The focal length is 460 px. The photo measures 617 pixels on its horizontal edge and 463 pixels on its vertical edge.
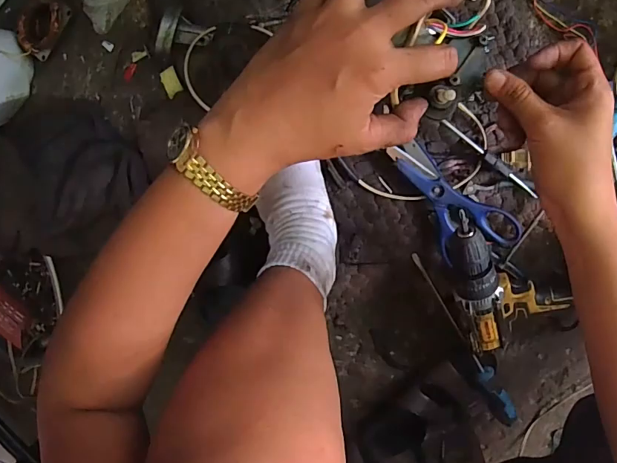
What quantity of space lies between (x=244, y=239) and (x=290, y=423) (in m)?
0.334

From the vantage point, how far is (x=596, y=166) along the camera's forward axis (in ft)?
0.768

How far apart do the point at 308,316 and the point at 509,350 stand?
382 millimetres

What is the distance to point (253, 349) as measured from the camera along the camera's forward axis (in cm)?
27.1

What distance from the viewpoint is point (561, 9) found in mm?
416

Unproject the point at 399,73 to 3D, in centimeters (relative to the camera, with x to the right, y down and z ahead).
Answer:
(4.5, -8.6, 23.5)

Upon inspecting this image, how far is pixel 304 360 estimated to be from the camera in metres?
0.288

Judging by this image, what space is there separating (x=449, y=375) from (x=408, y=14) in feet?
1.607

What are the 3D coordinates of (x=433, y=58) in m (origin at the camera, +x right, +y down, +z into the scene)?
(0.064, -0.096, 0.233)

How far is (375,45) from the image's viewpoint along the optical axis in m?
0.229

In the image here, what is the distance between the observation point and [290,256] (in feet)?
1.394

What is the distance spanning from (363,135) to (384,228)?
28.4 cm

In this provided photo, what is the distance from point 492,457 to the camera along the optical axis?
66.8 cm

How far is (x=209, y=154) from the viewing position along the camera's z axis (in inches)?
9.72

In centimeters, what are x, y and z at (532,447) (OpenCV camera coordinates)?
(36.2, 37.4, 65.1)

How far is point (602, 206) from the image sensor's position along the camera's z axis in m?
0.232
